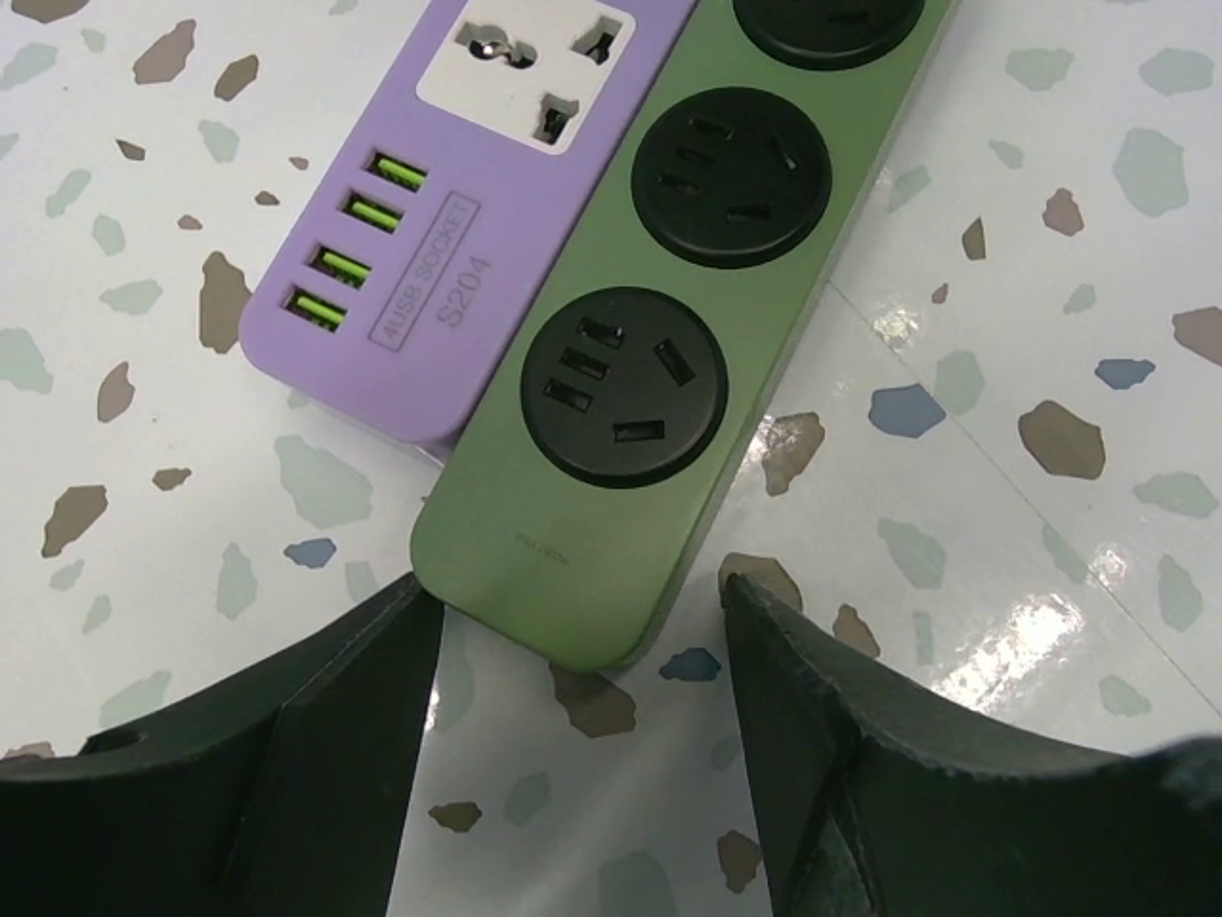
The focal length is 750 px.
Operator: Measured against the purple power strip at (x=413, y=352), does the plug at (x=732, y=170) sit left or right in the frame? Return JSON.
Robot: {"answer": "right"}
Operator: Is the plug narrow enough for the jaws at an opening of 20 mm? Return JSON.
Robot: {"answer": false}
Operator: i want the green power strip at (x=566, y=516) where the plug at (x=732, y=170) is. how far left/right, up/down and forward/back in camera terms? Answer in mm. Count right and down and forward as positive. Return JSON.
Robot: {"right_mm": 30, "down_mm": -63, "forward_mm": 8}
